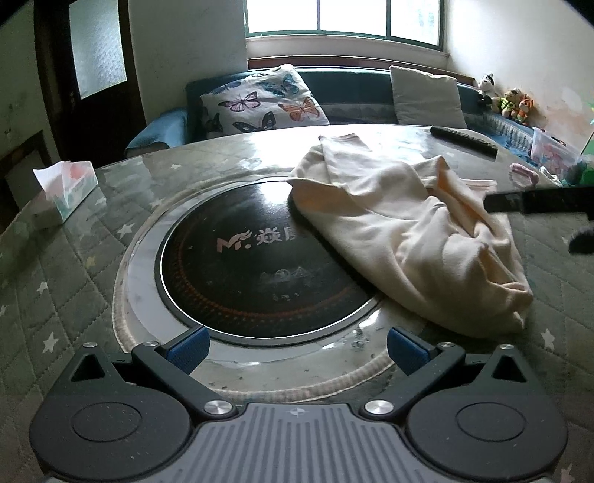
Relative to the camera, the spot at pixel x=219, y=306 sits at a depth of 8.2 in.
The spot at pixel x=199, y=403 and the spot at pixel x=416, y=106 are 80.7 in apart.
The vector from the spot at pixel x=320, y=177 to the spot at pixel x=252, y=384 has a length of 10.6 in.
